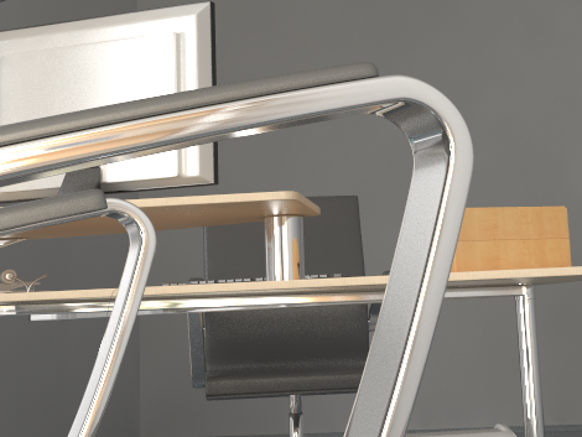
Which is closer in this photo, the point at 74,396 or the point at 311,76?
the point at 311,76

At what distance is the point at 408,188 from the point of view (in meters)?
6.52

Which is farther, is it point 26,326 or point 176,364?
point 176,364

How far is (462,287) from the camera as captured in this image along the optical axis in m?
2.22

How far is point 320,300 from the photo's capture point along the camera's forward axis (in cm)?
218

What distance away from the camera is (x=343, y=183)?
6587 millimetres

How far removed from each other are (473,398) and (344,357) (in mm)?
3232

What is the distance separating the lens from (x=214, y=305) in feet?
7.04

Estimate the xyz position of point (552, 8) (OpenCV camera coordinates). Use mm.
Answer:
(1578, -1265, 6468)

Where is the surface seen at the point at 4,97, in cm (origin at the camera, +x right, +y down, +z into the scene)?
(-60, -25, 232)

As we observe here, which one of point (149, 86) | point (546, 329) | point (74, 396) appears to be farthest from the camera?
point (546, 329)

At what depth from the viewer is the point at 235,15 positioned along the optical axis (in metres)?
6.79

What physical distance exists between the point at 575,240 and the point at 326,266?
3.36 meters

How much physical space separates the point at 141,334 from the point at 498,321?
2118mm

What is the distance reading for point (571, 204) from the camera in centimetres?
635

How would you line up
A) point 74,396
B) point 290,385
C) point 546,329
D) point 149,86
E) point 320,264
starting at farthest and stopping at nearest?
point 546,329 > point 74,396 > point 320,264 > point 290,385 > point 149,86

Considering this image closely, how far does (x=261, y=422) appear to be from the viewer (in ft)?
21.5

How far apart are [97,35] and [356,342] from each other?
1407mm

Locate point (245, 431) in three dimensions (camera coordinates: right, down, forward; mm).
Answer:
(-258, 1234, 6556)

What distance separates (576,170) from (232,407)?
8.05 feet

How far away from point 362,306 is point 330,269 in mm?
149

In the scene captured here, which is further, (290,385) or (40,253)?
(40,253)

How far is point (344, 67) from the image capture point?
56 cm
